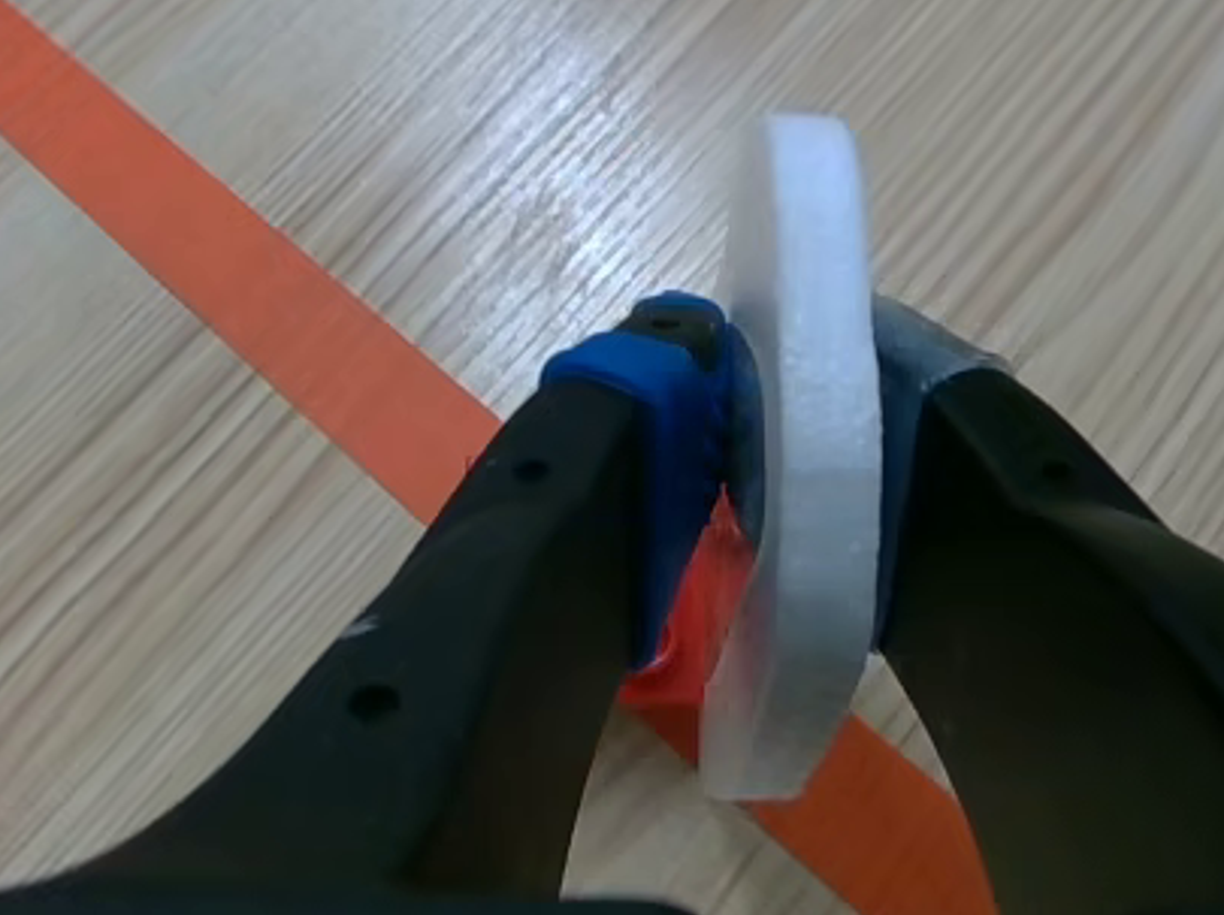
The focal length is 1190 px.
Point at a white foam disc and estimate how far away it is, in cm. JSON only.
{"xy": [790, 258], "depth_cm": 10.2}
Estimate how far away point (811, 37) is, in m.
0.216
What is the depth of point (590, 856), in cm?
16.7
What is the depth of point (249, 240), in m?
0.213
